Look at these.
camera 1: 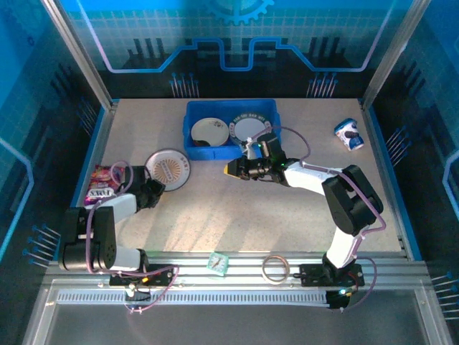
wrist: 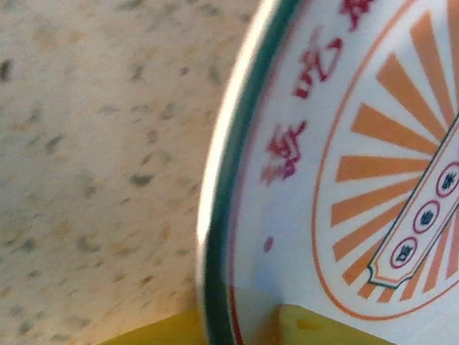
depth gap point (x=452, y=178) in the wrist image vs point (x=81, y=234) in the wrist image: 43 millimeters
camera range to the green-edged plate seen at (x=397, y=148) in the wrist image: 97 millimeters
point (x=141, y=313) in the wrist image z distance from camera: 80 millimeters
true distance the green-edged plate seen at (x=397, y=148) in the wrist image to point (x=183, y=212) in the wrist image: 58 millimeters
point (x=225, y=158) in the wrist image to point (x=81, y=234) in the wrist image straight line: 30 millimeters
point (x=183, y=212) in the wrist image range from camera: 80 millimeters
